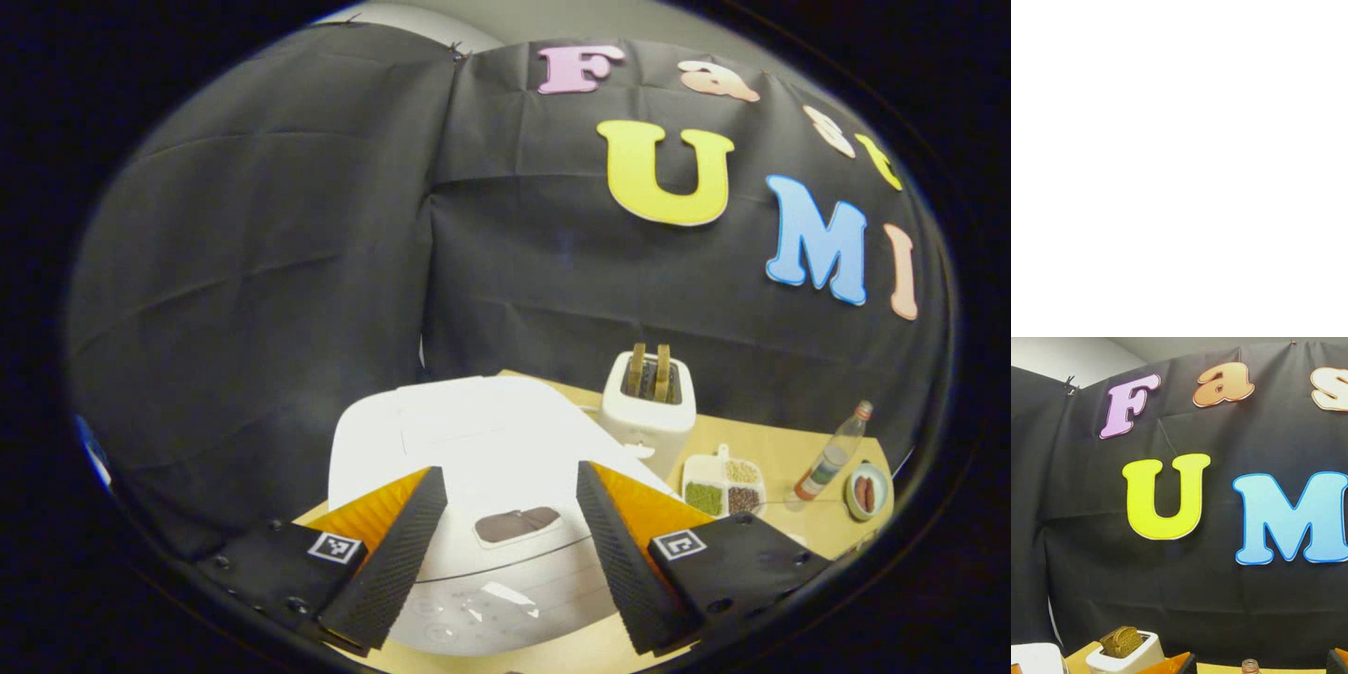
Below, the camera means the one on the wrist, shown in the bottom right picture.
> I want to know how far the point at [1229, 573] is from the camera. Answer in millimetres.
Approx. 774 mm.
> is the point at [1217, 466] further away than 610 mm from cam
Yes.
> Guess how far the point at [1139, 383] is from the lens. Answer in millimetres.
Approx. 1030 mm.
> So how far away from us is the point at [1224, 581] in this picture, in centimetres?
Approx. 77.6 cm.
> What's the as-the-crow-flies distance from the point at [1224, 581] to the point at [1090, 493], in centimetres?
Approx. 63.1 cm.
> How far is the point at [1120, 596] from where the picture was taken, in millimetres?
Approx. 931 mm.
